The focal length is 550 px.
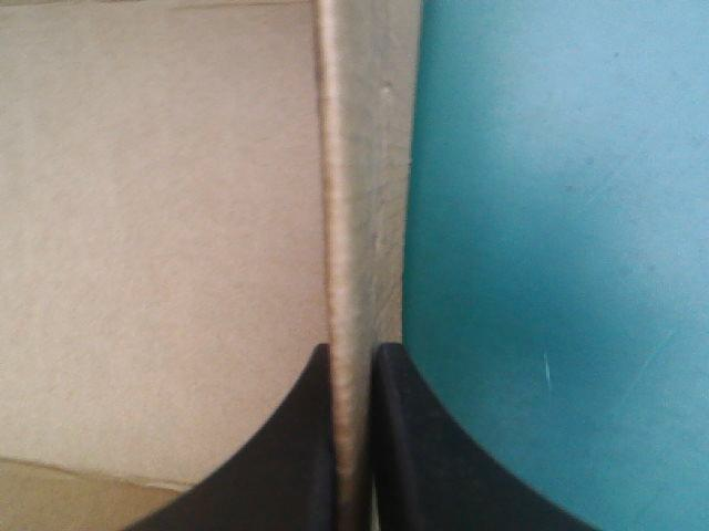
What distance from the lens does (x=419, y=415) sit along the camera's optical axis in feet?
0.290

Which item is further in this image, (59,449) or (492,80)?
(59,449)

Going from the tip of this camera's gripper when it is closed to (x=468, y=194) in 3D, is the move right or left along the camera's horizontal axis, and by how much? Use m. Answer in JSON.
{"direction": "right", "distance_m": 0.034}

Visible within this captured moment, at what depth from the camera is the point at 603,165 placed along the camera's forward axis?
158mm

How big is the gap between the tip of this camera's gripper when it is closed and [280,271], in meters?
0.070

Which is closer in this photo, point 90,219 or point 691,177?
point 691,177

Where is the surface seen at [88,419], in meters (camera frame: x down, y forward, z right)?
(0.069, 0.211, -0.102)

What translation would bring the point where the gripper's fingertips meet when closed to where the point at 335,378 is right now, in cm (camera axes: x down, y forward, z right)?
(-0.7, -2.4, -0.5)

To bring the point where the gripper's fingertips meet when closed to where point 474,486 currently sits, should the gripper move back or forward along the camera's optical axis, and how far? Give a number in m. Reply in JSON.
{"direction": "back", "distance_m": 0.053}

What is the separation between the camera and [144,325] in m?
0.199

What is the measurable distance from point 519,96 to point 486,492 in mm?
124

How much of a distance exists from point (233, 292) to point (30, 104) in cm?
9.8

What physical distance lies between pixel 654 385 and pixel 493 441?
0.051 meters

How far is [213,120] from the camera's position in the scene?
18.0cm

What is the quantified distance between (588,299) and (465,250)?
3.8 cm

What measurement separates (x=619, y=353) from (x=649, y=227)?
0.124 ft

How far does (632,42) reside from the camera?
5.98 inches

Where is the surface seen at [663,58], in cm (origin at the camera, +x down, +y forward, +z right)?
(-4.9, 15.0, 8.4)

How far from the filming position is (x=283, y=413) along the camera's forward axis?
88mm

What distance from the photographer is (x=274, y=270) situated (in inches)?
7.26

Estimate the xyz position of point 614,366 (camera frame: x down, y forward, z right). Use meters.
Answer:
(0.038, 0.163, 0.077)

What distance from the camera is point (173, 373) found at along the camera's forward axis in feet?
0.655

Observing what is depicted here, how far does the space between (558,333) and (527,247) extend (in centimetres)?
2.8

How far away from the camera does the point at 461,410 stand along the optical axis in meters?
0.180
